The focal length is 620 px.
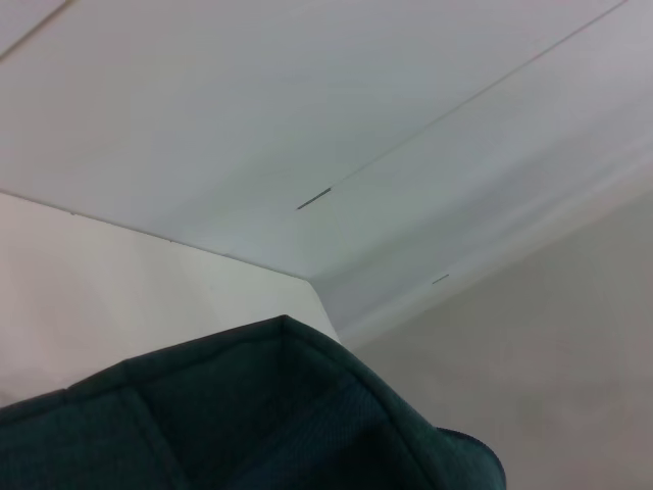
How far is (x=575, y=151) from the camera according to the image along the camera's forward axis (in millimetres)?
866

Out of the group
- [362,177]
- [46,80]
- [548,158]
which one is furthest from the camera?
[548,158]

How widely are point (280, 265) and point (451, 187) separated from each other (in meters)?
0.24

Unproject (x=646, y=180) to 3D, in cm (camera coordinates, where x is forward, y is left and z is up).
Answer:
(122.5, -63.6, 13.2)

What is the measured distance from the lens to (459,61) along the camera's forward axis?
0.52 m

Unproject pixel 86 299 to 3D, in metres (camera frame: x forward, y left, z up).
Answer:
(0.440, 0.164, -0.037)

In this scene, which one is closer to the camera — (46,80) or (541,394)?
(46,80)

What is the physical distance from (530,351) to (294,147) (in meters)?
1.07

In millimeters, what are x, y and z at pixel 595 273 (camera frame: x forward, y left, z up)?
(1387, -608, -56)

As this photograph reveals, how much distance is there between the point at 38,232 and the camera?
0.43 metres

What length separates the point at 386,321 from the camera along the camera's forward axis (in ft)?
4.65

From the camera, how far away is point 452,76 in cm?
53.5

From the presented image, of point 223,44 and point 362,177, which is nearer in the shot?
point 223,44

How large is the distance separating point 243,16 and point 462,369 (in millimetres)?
1238

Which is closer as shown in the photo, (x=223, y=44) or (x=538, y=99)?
(x=223, y=44)

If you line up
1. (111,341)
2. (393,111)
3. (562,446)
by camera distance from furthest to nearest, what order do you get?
(562,446) > (393,111) > (111,341)

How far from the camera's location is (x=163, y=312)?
521 mm

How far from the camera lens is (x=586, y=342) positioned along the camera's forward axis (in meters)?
1.39

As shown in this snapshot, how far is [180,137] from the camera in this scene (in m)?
0.45

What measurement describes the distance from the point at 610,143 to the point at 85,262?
754 millimetres

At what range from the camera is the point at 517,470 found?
143.3cm

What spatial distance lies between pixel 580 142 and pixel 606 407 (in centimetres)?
78.5

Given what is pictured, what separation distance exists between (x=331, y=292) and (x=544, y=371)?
0.66 meters
